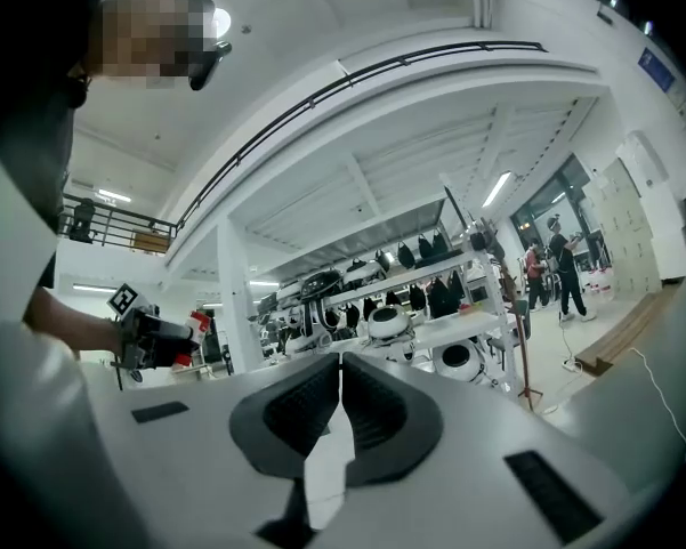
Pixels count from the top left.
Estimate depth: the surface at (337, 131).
~1.17 m
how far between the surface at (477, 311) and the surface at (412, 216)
~0.90 m
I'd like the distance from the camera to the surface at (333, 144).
~1.24 m
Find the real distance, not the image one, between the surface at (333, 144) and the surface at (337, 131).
~0.11 m
